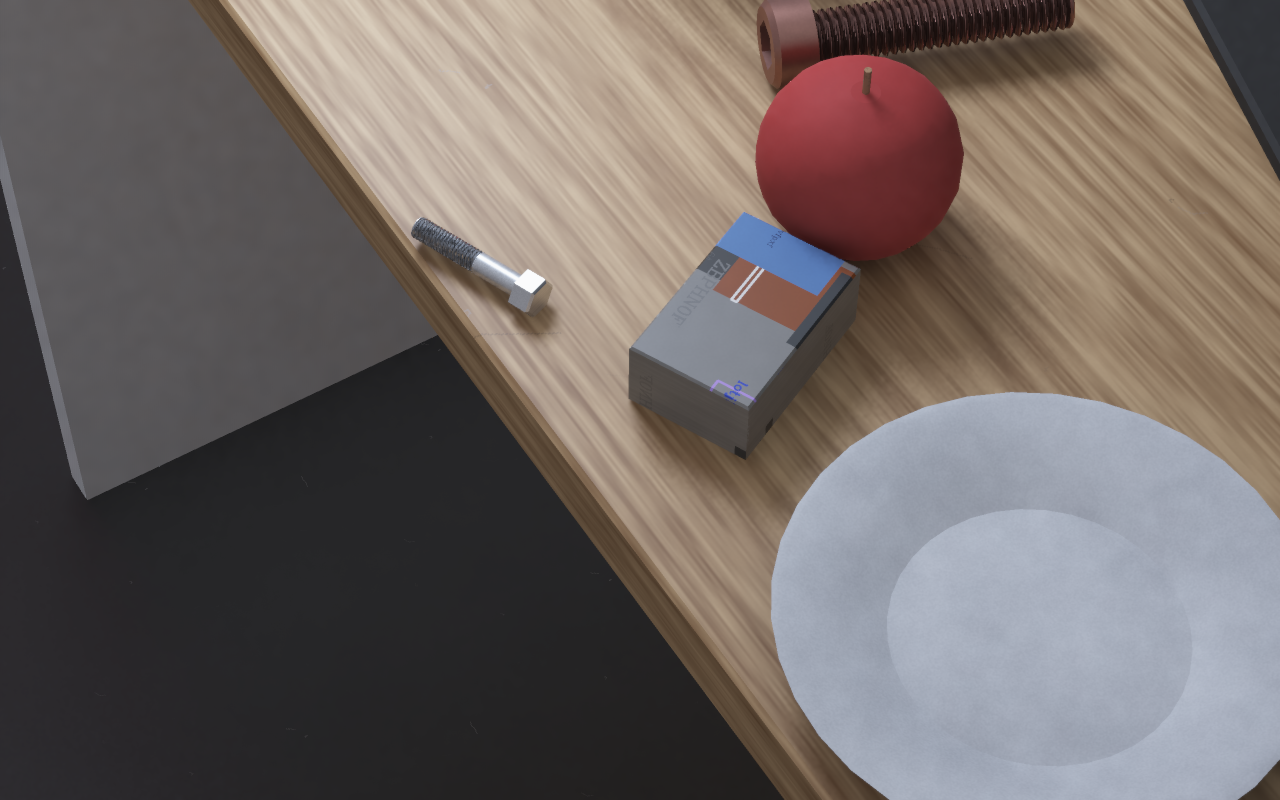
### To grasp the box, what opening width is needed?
2 inches

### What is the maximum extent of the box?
3 inches

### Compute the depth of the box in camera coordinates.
37 inches

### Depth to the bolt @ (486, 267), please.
38 inches

